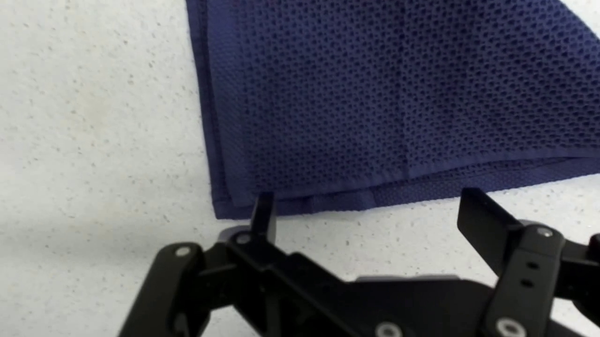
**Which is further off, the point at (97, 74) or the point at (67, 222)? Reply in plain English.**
Depth comparison of the point at (97, 74) and the point at (67, 222): the farther is the point at (67, 222).

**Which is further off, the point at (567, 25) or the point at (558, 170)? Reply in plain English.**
Depth comparison of the point at (567, 25) and the point at (558, 170): the farther is the point at (558, 170).

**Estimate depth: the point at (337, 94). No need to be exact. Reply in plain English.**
From the lens, the point at (337, 94) is about 23 centimetres away.

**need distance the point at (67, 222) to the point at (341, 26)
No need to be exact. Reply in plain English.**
The point at (67, 222) and the point at (341, 26) are 26 centimetres apart.

